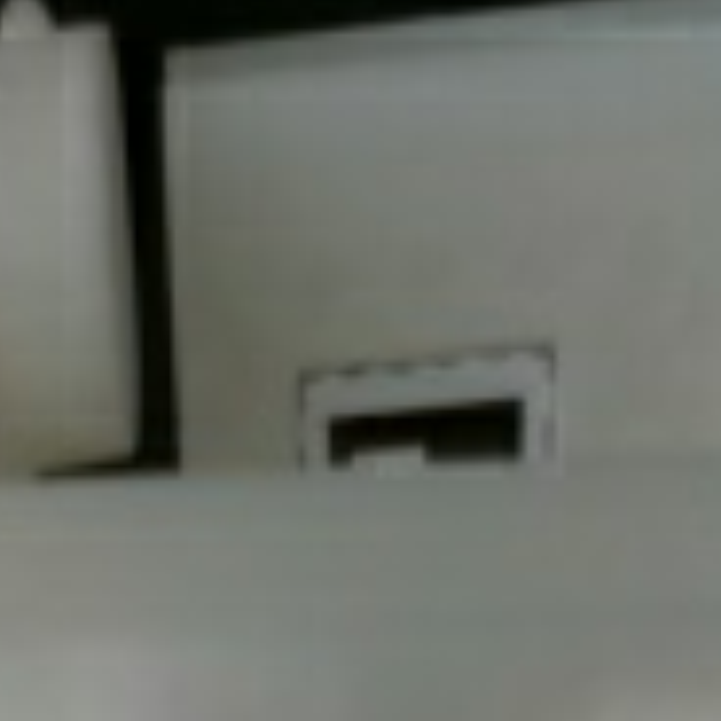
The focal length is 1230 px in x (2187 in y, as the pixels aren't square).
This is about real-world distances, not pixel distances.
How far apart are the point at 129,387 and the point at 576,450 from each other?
0.168 feet

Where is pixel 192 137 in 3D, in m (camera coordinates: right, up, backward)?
(-0.017, 0.012, -0.122)

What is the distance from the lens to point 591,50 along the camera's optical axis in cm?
12.6

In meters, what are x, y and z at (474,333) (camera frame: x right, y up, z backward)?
(0.012, 0.002, -0.128)

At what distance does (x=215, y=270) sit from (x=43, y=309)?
3.1cm

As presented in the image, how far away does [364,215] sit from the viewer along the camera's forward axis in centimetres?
12.4

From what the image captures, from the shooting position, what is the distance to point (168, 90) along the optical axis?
0.399ft

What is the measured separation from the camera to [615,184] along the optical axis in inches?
4.99

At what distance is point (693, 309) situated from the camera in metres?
0.13

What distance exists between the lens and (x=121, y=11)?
12.9 cm

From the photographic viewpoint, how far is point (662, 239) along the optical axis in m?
0.13

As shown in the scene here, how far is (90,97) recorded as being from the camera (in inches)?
3.83

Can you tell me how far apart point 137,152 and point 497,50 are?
3.8 centimetres

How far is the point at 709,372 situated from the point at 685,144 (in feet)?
0.04

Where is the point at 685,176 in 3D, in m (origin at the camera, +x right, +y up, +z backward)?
(0.032, 0.010, -0.127)

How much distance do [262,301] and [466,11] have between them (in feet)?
0.09

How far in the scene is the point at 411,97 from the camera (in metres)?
0.12
